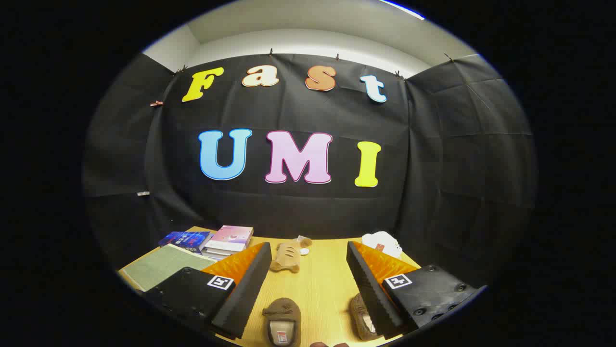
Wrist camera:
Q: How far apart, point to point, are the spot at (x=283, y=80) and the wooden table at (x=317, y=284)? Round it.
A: 116 cm
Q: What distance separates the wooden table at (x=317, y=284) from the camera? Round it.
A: 42 cm
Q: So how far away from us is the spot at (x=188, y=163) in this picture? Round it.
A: 75 cm
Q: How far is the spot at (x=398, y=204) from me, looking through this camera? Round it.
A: 93 cm
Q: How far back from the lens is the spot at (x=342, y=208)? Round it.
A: 88 cm
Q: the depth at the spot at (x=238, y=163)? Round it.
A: 78 cm
